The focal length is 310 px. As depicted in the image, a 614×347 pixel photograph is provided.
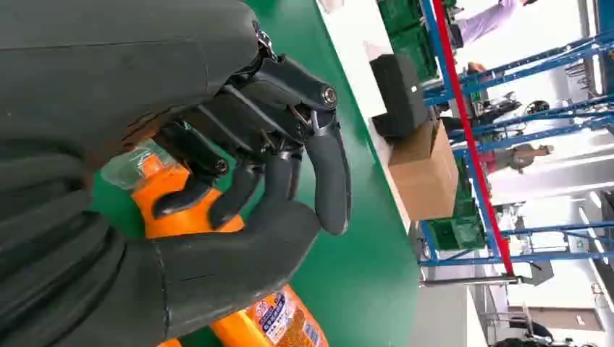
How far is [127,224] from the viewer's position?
23.6 cm
